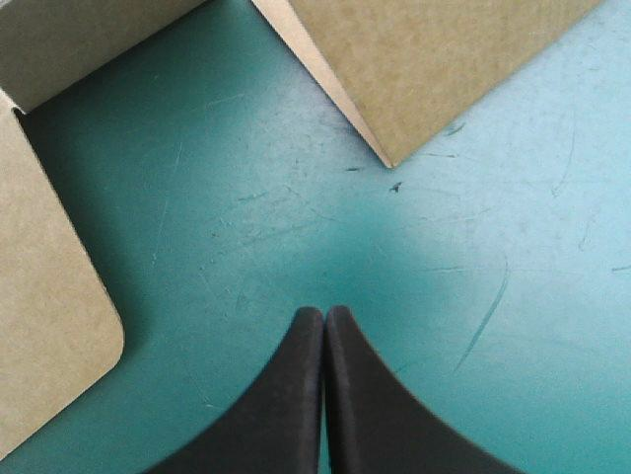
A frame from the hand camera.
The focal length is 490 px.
From this vantage point, how far off is point 396,440? Answer: 0.067 metres
What's the as-the-crow-flies distance from point 264,32 to point 288,357? Answer: 0.151 metres
In three-dimensional space, how far apart are point 498,348 and point 364,62? Answer: 0.134 metres
Tell me the distance from the viewpoint to point 238,340. Answer: 0.210 metres
